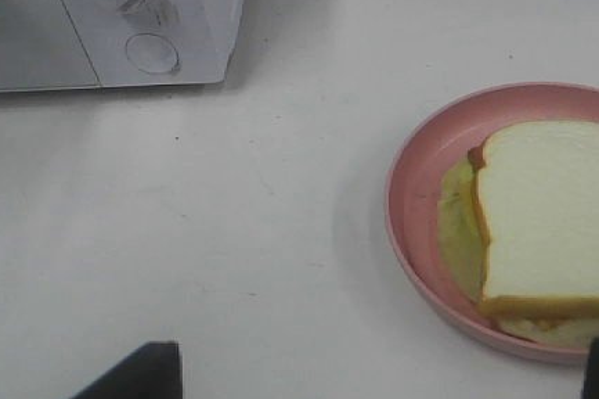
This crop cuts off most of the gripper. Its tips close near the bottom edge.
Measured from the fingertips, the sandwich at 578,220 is twenty-eight centimetres away.
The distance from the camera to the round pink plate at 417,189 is forty-five centimetres.
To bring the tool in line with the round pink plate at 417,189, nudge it right.
